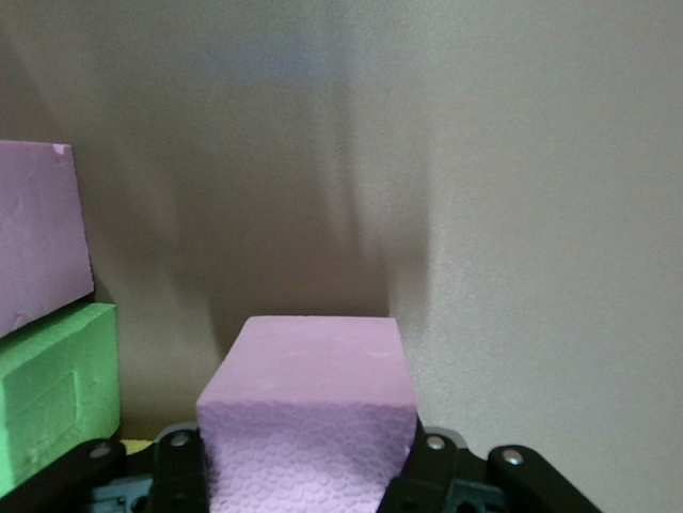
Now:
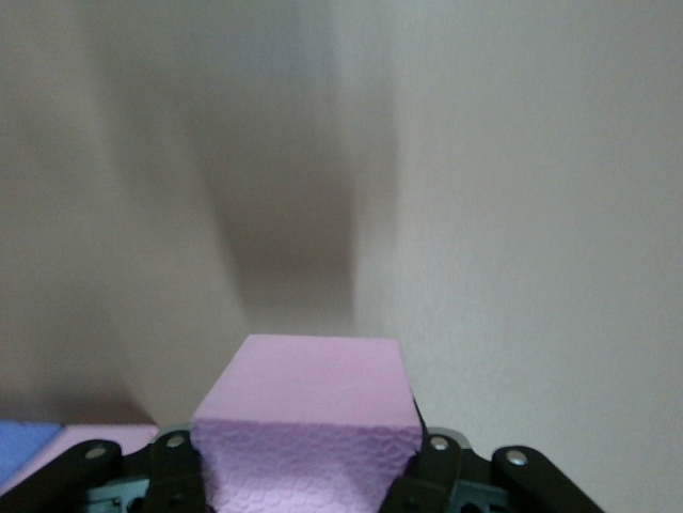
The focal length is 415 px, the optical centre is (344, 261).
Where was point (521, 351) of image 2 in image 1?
out of view
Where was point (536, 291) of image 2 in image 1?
out of view
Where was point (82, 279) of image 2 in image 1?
out of view
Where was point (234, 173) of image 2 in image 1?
out of view
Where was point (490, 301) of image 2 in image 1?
out of view
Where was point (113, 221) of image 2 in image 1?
out of view
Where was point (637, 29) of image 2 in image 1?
out of view
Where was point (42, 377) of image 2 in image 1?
out of view
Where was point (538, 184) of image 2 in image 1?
out of view
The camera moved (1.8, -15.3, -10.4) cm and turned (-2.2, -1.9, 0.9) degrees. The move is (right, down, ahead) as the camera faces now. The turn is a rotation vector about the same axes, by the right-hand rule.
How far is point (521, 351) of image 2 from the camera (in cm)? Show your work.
Same point in image 1: out of view, so can't triangulate
Depth by eye ≈ 24.1 cm
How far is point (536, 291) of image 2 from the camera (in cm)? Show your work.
Same point in image 1: out of view, so can't triangulate
Depth by eye ≈ 23.1 cm
